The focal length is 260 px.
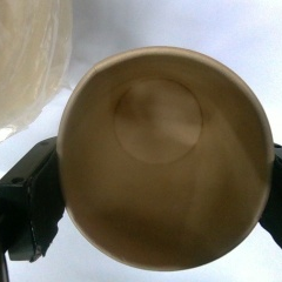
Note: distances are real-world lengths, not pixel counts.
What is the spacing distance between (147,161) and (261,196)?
80 millimetres

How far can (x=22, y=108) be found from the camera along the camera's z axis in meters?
0.130

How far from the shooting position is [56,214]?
0.083m

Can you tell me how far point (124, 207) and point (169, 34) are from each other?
0.545 ft

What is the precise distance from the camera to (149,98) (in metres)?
0.141

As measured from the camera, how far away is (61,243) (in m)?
0.262

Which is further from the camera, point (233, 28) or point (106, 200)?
point (233, 28)

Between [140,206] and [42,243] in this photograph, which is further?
[140,206]

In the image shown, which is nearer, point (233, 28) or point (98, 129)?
point (98, 129)

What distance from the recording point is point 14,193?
6.6cm

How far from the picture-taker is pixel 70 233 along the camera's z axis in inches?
10.20

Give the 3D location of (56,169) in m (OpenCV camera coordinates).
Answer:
(-0.028, 0.009, 0.082)

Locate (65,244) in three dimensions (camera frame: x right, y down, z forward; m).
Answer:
(-0.079, 0.109, 0.262)

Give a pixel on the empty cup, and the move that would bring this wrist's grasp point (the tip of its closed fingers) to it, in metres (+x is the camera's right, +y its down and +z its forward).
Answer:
[164, 159], offset (0.010, 0.002, 0.039)

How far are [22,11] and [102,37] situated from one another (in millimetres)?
108

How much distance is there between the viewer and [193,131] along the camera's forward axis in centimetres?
14.3

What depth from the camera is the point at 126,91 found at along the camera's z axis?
0.138m

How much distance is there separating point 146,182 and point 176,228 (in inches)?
1.67
